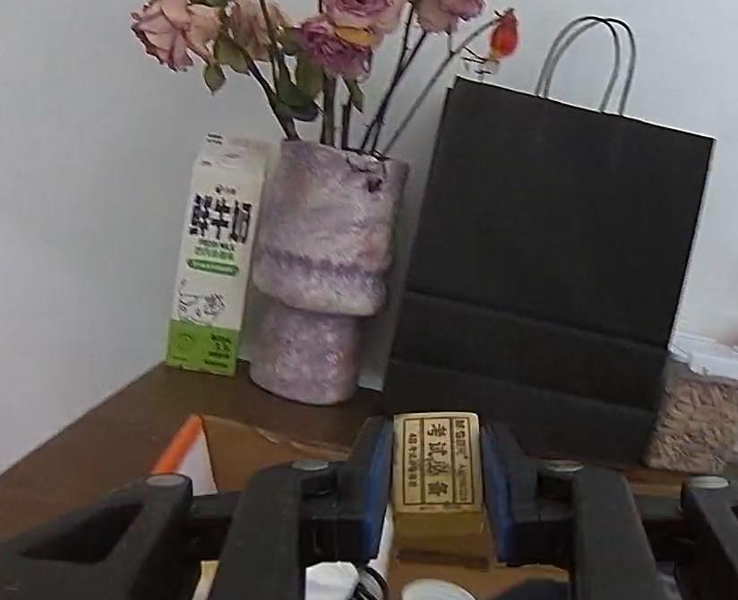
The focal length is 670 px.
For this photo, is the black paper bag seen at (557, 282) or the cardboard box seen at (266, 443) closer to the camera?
the cardboard box

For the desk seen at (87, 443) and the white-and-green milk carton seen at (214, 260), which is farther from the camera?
the white-and-green milk carton

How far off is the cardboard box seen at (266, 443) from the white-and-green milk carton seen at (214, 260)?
296mm

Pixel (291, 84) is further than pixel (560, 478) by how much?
493mm

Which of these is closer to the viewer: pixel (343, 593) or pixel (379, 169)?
pixel (343, 593)

